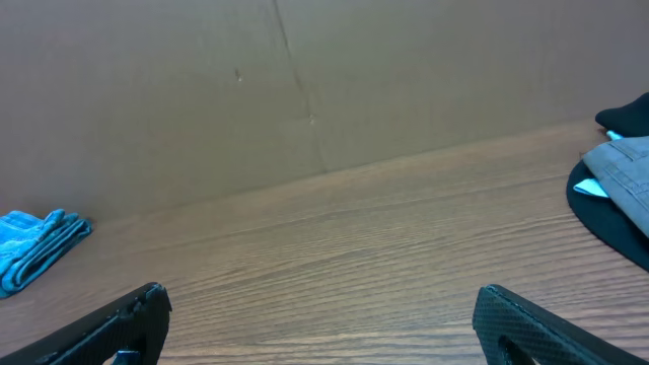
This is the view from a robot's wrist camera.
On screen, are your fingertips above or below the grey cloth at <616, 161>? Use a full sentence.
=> In the image, the fingertips are below the grey cloth at <616, 161>.
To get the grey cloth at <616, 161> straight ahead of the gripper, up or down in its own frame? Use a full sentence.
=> In the tool frame, pointing straight at the grey cloth at <616, 161> requires the gripper to move down.
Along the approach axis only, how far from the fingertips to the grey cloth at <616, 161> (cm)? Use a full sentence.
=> The approach depth from the fingertips to the grey cloth at <616, 161> is about 26.5 centimeters.
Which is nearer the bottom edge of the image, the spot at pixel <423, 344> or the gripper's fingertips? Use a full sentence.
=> The spot at pixel <423, 344> is closer to the bottom edge than the gripper's fingertips.
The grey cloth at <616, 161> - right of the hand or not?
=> Yes.
